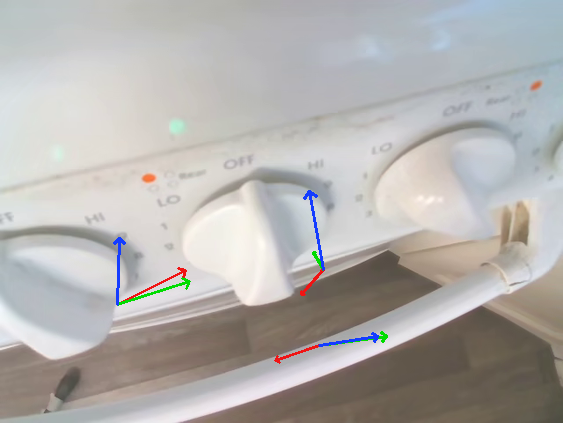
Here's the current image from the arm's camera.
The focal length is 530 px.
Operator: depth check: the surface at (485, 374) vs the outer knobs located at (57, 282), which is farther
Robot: the surface at (485, 374)
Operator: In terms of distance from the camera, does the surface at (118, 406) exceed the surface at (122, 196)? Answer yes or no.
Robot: yes
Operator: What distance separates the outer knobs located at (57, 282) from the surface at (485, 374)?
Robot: approximately 106.8cm
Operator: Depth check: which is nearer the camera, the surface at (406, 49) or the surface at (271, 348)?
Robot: the surface at (406, 49)
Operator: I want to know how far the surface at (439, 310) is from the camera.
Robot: approximately 26.8cm
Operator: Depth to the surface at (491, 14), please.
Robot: approximately 14.0cm
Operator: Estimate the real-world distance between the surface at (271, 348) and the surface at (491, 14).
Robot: approximately 95.6cm
